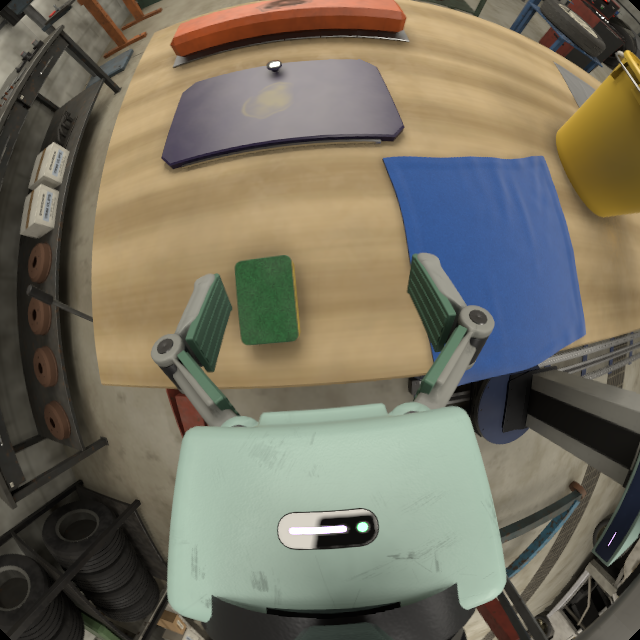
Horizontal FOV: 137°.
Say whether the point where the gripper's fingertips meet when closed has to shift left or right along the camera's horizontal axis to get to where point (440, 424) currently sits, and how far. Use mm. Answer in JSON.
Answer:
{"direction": "right", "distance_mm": 28}

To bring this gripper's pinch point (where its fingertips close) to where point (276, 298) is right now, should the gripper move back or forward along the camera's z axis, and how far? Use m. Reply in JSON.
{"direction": "forward", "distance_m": 0.150}

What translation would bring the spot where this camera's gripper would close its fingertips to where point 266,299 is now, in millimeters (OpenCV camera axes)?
(-56, -2, 150)

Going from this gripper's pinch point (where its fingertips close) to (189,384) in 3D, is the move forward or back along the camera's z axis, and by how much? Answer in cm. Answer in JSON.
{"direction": "back", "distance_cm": 4.7}

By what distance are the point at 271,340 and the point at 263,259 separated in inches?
3.50

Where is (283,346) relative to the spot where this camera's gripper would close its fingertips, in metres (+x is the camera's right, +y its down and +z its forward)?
(-0.042, 0.052, 0.184)

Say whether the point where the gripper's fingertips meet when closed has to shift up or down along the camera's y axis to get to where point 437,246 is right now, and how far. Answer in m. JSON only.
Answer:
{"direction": "up", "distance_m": 0.072}

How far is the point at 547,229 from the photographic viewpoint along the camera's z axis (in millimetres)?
300

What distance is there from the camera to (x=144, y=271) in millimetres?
319

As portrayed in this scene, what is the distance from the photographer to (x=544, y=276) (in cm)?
30.4

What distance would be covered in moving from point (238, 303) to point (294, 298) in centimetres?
6.3

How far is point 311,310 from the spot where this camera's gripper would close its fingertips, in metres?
0.182

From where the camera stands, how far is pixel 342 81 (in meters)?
0.287

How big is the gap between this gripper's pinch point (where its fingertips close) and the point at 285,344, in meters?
0.195

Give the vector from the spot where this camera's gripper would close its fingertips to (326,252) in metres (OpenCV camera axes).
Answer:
(0.009, -0.060, 0.179)

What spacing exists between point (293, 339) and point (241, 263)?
4.02 inches

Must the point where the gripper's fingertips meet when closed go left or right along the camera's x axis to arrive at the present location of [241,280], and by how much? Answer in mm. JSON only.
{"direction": "left", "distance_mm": 85}

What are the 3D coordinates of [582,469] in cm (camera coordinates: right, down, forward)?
(225.0, 128.1, 123.0)

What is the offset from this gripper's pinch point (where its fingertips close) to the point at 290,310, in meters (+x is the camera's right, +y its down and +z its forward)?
(-0.030, 0.010, 0.150)

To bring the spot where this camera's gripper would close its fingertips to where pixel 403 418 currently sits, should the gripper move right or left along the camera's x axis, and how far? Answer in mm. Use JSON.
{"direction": "right", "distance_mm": 20}
